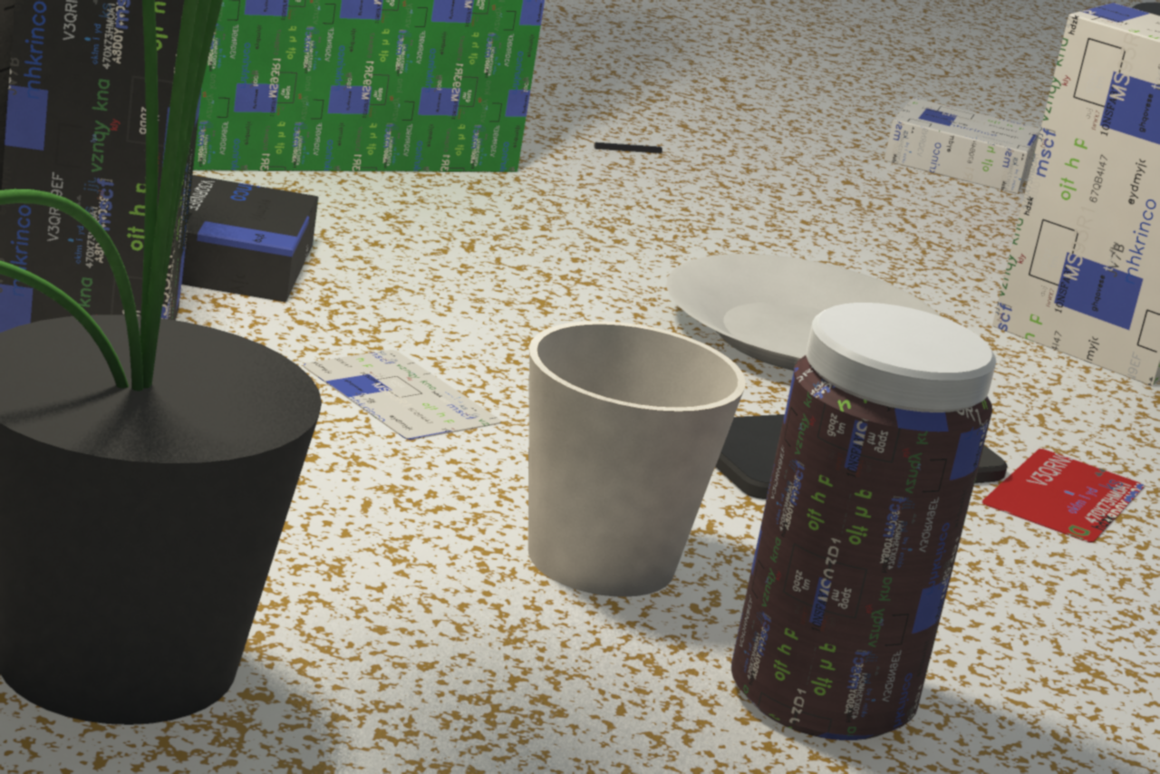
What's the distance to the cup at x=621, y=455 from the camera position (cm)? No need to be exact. Approx. 90 cm
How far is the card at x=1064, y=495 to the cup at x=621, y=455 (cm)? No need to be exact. Approx. 29 cm
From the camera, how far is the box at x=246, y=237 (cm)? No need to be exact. Approx. 116 cm
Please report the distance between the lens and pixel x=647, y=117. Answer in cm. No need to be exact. Approx. 157 cm
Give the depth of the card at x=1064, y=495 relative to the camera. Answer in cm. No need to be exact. Approx. 110 cm
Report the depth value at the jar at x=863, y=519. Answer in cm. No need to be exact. Approx. 82 cm
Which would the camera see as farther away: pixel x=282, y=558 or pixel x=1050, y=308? Pixel x=1050, y=308
